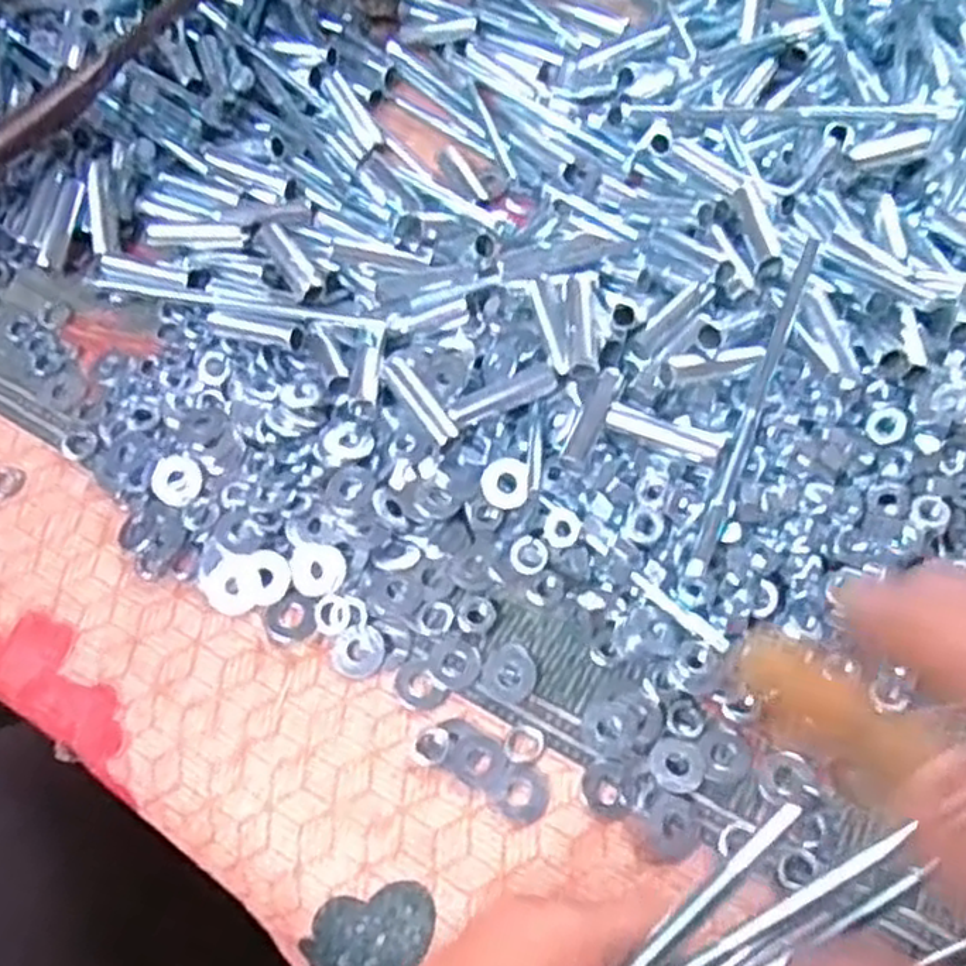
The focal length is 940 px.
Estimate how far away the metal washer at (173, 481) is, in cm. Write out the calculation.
Opposite edges: (149, 481), (203, 481)
Physical size: about 2.1 cm
Size in the image = 203 - 149 = 54 px
Depth = focal length * physical size / size in the image = 940 * 2.1 / 54 = 36.6 cm
